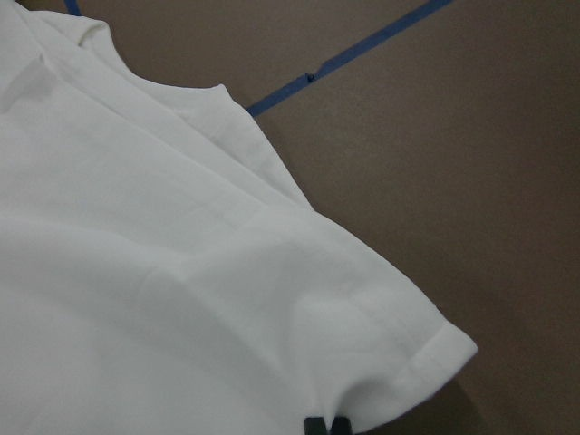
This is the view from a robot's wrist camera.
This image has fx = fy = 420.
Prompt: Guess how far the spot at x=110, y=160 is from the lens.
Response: 27.7 centimeters

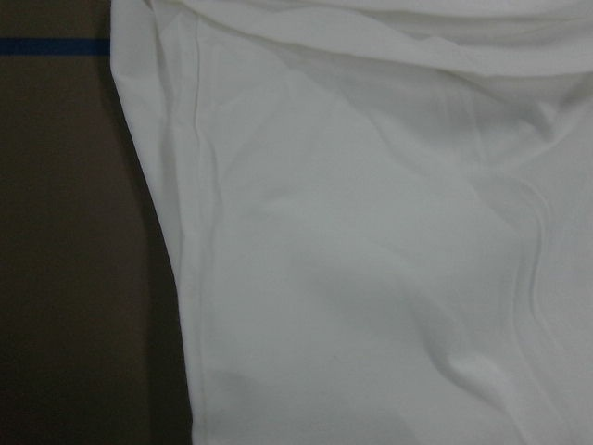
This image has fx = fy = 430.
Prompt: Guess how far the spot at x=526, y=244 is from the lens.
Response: 24.3 centimeters

